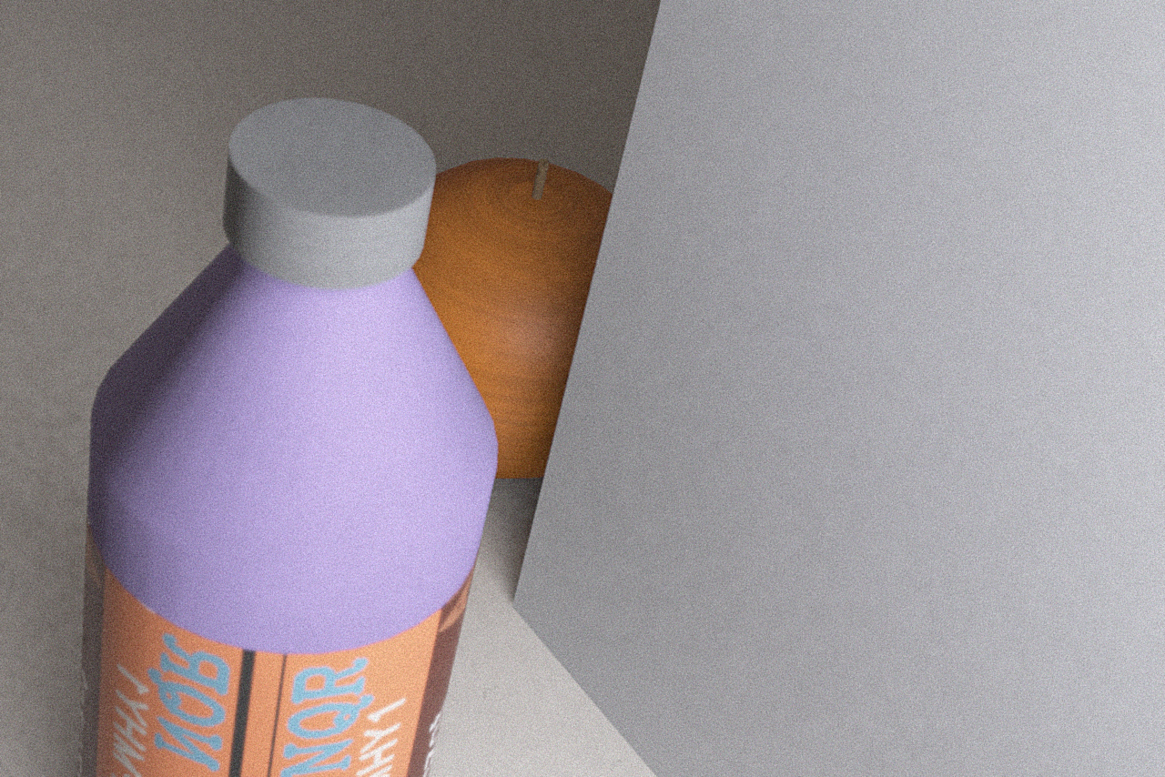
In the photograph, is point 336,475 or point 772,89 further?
point 772,89

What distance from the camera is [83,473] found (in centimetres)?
46.9

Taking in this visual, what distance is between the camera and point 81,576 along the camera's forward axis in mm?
444

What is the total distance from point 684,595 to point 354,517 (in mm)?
129

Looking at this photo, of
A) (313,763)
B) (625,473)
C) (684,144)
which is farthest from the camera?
(625,473)

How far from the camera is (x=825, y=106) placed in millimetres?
329

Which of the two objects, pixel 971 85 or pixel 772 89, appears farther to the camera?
pixel 772 89

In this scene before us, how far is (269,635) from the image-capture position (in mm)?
297

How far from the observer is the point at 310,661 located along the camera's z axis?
302 mm

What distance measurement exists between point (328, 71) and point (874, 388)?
333 mm

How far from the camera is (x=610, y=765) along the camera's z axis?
16.99 inches

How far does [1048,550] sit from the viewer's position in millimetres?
316

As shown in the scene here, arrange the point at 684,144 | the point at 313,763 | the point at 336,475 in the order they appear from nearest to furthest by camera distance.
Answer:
the point at 336,475 → the point at 313,763 → the point at 684,144

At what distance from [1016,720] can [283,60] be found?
377 millimetres

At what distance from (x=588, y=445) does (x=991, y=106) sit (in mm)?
144

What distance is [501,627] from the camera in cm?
45.7

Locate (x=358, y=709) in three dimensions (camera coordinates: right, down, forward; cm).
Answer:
(-3.7, 5.3, 31.5)

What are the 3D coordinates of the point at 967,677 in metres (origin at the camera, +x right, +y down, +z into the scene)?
(0.068, 0.051, 0.340)

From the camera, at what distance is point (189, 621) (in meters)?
0.298

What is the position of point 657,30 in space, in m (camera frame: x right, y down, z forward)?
(0.014, -0.067, 0.359)

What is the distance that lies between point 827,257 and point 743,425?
0.151 feet

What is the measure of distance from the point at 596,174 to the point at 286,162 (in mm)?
340
